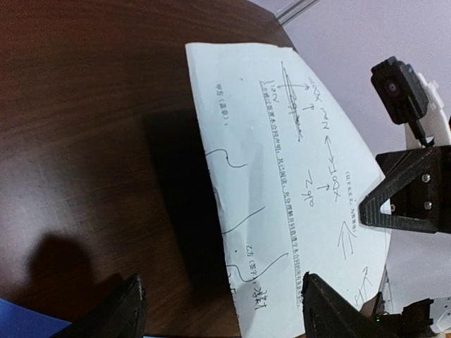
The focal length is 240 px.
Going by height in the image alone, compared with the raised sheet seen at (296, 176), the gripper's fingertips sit lower.
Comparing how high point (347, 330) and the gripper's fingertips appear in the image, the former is lower.
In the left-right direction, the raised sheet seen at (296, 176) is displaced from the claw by 4.1 cm right.
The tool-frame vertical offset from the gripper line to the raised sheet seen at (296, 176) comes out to 2.5 cm up.
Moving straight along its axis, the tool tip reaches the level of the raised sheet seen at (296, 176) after 5.8 cm.
